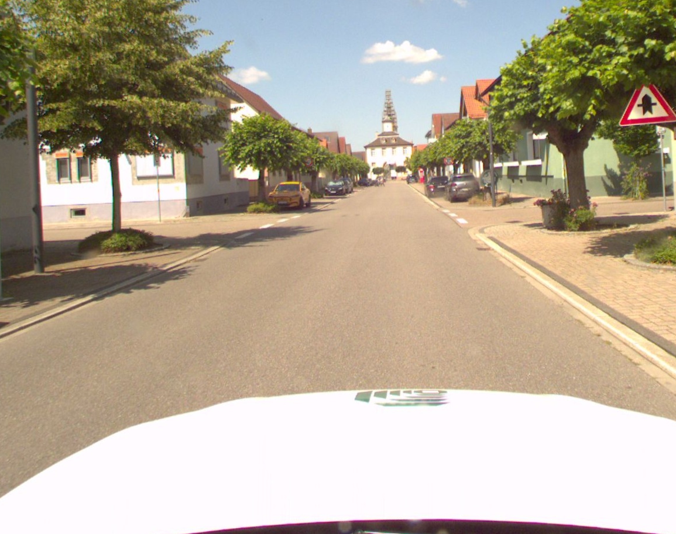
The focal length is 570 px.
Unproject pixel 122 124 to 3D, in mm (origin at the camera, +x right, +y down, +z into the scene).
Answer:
(-5118, -3413, 13829)

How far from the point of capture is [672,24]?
649 cm

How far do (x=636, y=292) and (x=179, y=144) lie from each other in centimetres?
1203

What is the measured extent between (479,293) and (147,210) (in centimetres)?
2428

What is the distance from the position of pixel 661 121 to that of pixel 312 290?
563 cm

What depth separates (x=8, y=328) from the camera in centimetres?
722

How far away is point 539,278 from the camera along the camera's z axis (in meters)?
8.18

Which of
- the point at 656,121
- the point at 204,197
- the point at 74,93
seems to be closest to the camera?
the point at 656,121

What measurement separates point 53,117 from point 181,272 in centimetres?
545

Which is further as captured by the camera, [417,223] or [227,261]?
[417,223]

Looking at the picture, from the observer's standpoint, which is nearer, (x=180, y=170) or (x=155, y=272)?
(x=155, y=272)

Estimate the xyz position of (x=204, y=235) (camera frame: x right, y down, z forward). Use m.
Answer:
(-4.17, -1.09, 18.68)

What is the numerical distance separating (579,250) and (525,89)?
165 inches

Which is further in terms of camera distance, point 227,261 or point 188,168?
point 188,168

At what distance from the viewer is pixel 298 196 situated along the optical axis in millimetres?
32134

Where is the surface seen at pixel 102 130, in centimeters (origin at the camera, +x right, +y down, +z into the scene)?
(-543, -320, 1351)

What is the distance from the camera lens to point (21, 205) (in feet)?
52.9

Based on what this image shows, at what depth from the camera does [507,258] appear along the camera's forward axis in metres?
10.6

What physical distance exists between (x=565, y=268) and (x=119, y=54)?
10910 millimetres

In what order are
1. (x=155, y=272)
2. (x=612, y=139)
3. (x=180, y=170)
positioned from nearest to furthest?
1. (x=155, y=272)
2. (x=612, y=139)
3. (x=180, y=170)

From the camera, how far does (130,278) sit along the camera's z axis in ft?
34.9

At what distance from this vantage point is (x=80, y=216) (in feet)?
95.9

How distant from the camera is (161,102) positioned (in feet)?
40.7
